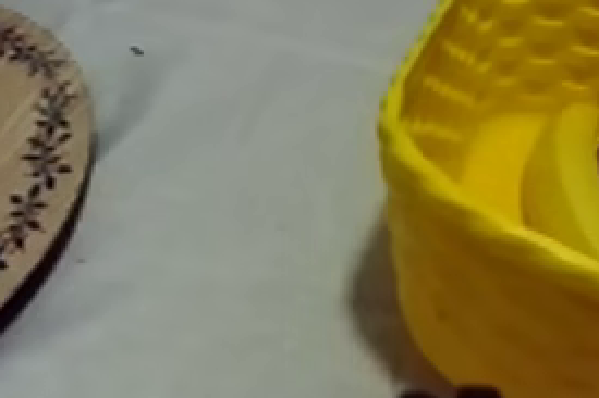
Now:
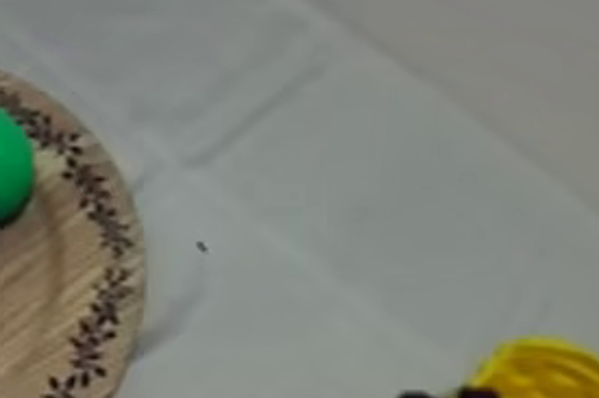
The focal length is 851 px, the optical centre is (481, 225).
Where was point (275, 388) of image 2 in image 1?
[265, 134]
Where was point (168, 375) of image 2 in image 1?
[143, 158]
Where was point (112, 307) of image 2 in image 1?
[58, 115]
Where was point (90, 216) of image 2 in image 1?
[11, 59]
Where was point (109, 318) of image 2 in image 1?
[59, 124]
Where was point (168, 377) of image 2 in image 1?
[144, 161]
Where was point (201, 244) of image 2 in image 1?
[135, 48]
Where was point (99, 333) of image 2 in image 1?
[52, 141]
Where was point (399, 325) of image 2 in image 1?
[372, 51]
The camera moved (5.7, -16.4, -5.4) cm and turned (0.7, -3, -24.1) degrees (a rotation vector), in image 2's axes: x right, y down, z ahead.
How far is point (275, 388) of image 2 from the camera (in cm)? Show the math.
In image 1: (265, 134)
Lens distortion: too large to triangulate
Depth ≈ 45.5 cm
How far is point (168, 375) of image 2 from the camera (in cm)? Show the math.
In image 1: (143, 158)
Lens distortion: too large to triangulate
Depth ≈ 42.9 cm
